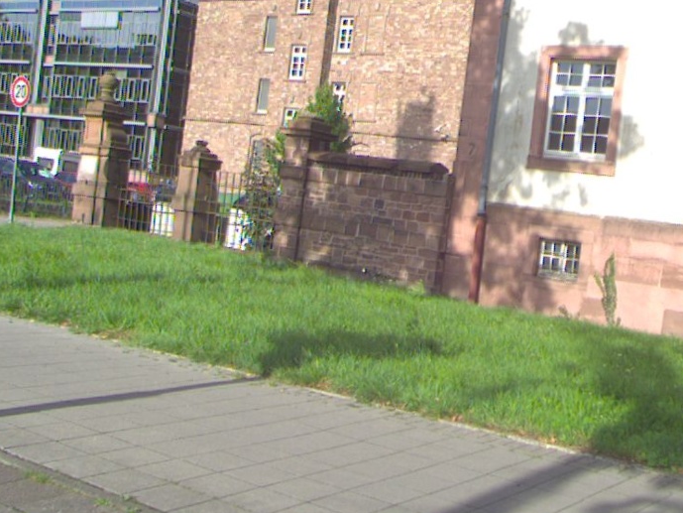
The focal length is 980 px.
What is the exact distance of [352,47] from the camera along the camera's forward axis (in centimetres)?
5821

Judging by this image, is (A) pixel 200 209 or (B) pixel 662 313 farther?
(A) pixel 200 209

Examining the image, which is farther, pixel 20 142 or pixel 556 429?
pixel 20 142

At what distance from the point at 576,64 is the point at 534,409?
10.3 meters

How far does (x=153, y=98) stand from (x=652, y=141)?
57.9 m

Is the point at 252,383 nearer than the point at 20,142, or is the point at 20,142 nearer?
the point at 252,383

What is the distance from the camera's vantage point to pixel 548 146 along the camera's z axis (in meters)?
16.2

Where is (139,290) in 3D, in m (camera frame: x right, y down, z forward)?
(-2.14, 0.34, 10.97)

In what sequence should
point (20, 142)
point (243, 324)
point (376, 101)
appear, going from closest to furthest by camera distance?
point (243, 324) < point (376, 101) < point (20, 142)

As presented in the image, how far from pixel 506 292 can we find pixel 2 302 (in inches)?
342

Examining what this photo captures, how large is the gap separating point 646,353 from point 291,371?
4.09 m

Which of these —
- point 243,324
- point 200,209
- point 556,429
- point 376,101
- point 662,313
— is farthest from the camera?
point 376,101

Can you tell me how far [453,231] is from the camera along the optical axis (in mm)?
17049

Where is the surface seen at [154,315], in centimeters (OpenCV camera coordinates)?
(-172, 52, 951)

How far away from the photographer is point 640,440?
6.27 meters

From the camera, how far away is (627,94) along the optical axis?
1517 cm

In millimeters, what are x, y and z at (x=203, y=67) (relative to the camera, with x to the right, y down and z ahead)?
(-8892, -11981, 66504)

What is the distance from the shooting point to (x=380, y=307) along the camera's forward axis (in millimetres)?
11783

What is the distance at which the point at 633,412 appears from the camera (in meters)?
6.82

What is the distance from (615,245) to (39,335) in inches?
368

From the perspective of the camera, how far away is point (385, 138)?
56332 mm

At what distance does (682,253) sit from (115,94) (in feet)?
45.9

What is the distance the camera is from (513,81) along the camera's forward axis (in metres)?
16.4
